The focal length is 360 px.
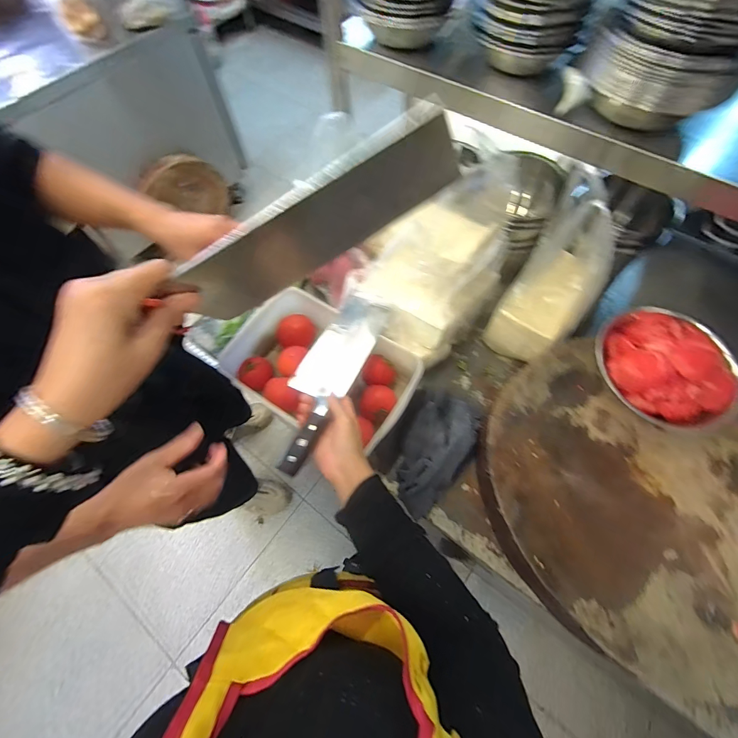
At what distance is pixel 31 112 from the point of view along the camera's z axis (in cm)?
108.7

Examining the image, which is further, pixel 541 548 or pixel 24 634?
pixel 24 634

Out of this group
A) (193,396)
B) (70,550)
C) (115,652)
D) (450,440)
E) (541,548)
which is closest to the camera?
(70,550)

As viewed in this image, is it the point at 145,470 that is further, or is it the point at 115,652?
the point at 115,652

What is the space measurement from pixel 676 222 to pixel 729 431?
355 millimetres

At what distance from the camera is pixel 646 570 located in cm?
44.4

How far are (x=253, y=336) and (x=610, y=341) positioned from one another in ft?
1.860

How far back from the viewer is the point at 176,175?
1454mm

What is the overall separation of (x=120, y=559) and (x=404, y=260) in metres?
1.359

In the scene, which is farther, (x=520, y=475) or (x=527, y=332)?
(x=527, y=332)

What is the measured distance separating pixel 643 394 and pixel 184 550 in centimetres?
137.1

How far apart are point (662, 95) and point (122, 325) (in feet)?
2.068

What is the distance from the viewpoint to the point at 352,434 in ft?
1.461

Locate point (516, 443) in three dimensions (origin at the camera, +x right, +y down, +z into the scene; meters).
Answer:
(0.208, 0.105, 0.510)

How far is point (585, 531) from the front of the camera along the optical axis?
1.516ft

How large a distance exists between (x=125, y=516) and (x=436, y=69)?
77.5cm

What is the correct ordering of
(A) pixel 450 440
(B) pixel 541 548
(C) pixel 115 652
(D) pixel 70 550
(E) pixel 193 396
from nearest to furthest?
(D) pixel 70 550 < (B) pixel 541 548 < (A) pixel 450 440 < (E) pixel 193 396 < (C) pixel 115 652

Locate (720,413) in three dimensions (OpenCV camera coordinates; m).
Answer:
(0.470, 0.059, 0.478)

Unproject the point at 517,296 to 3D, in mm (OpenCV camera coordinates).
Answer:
(238, -116, 570)

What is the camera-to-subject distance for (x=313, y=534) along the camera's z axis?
121.1 centimetres

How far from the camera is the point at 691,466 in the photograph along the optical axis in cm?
49.5

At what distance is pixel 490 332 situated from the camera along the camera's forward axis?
24.85 inches

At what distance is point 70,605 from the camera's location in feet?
3.893
